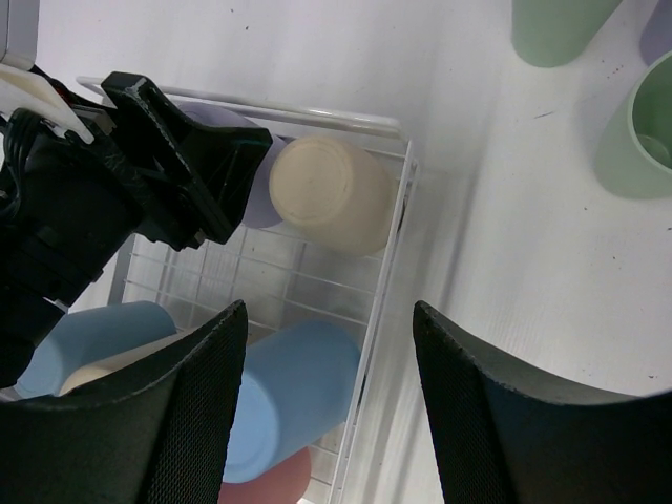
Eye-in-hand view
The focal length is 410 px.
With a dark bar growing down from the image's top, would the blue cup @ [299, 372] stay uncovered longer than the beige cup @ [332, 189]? Yes.
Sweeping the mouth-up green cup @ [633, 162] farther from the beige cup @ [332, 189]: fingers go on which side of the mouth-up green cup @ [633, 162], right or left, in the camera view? Left.
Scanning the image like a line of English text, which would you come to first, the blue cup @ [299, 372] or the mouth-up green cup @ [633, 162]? The blue cup.
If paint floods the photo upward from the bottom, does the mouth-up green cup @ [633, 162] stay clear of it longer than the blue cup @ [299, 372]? Yes.
